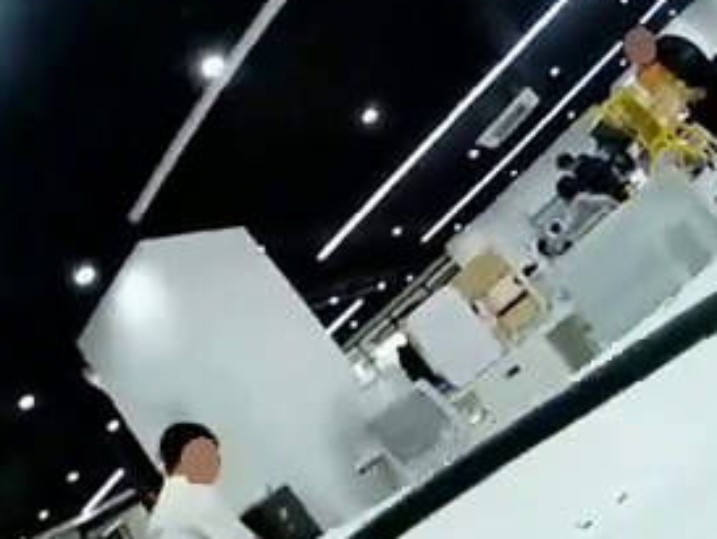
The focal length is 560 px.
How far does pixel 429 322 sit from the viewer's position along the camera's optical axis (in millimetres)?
2448

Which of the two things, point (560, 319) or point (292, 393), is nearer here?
point (560, 319)

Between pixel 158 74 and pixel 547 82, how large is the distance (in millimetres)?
4622

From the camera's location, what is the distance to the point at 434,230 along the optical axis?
19.426 ft

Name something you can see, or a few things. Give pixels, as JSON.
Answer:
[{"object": "black data cable", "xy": [597, 379]}]

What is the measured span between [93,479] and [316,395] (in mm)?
3007

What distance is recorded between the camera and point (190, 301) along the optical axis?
3007mm

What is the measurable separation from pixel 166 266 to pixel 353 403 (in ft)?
4.58

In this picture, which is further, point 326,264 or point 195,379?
point 326,264

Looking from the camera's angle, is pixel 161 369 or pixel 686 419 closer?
pixel 686 419

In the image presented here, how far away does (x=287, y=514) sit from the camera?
98.91 inches

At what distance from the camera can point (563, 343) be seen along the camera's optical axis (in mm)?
2286

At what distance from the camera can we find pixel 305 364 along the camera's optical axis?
10.893 ft

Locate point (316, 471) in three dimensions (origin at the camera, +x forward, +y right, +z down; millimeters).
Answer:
(2732, -195, 1038)

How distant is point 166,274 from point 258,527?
149.2 centimetres

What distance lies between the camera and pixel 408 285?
574.3cm

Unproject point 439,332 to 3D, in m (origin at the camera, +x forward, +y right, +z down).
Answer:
(2.434, 0.363, 0.266)

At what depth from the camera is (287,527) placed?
2.45 meters
